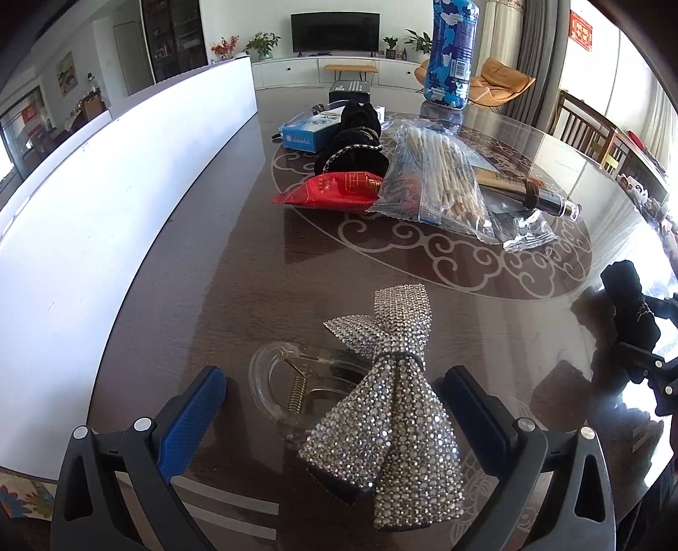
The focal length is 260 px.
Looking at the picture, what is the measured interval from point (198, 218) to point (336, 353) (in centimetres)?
15.1

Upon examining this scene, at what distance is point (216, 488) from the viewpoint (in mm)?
86

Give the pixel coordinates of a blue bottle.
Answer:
(451, 50)

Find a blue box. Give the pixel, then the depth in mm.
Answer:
(309, 131), 204 mm

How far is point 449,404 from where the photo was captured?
10.2 centimetres

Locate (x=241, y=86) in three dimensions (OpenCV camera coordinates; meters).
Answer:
(-0.120, -0.275, 0.248)

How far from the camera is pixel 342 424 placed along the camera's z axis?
0.232 ft

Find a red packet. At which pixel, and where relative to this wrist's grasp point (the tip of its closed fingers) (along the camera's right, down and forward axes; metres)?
(334, 191), offset (0.002, -0.098, 0.021)

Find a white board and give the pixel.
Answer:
(105, 191)

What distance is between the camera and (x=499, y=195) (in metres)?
0.179

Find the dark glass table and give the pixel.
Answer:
(212, 276)

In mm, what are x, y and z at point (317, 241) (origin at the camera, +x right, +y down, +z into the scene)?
(-9, -33, 164)

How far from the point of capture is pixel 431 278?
147 millimetres

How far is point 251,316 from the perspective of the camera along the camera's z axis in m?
0.135

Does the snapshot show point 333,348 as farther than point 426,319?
Yes

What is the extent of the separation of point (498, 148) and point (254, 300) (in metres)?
0.374

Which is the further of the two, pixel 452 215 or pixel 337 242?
pixel 337 242

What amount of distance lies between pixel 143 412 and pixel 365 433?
0.388 feet

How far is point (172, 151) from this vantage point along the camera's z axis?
0.547 feet

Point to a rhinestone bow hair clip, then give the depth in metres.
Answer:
[393, 382], 0.081 metres

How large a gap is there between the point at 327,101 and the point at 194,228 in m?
0.338

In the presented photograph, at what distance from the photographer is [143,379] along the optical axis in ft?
0.371

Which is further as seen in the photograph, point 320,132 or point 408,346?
point 320,132
